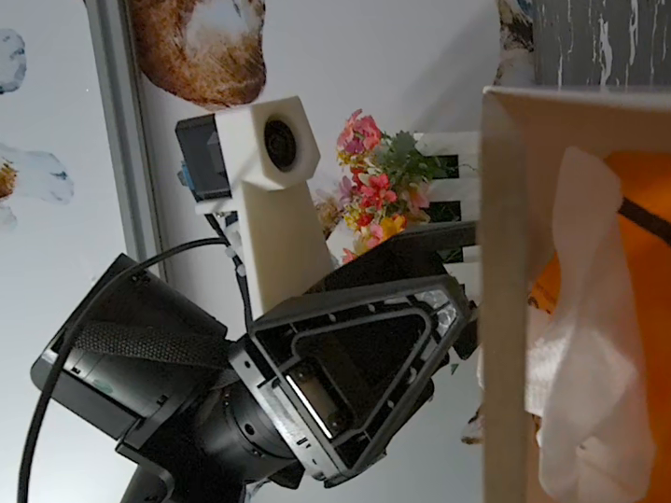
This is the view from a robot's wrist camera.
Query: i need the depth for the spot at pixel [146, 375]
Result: roughly 353 mm
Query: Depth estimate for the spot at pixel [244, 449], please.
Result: roughly 352 mm
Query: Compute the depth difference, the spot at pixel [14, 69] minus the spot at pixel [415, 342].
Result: roughly 503 mm
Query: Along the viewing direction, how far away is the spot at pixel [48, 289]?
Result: roughly 780 mm
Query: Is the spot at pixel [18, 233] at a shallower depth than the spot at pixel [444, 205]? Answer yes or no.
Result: no
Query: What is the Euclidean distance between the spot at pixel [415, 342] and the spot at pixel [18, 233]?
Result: roughly 624 mm
